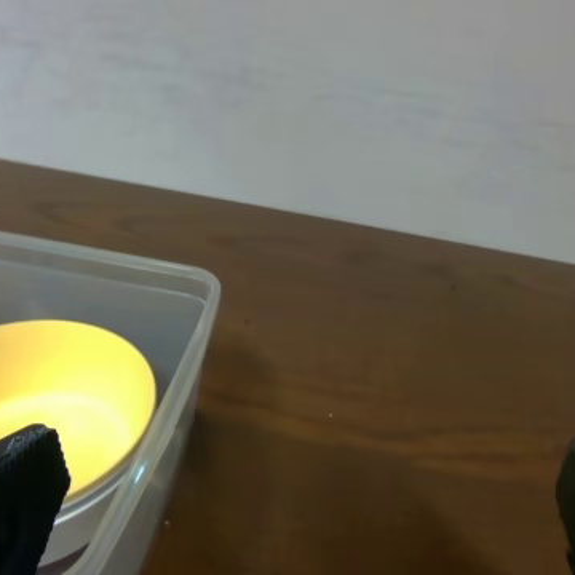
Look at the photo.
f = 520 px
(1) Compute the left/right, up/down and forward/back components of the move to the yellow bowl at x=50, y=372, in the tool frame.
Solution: The hand-frame displacement from the fingertips to the yellow bowl at x=50, y=372 is 14.0 cm to the left, 9.0 cm down and 16.5 cm forward.
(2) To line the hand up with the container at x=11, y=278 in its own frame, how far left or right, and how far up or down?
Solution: The sideways and vertical offset from the gripper's axis to the container at x=11, y=278 is 16.4 cm to the left and 4.5 cm down.
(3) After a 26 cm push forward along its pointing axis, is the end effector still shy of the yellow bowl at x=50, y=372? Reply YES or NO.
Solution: NO.
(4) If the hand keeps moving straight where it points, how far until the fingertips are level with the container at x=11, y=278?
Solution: Along the gripper's pointing direction, the container at x=11, y=278 lies ahead of the fingertips by 19.0 cm.
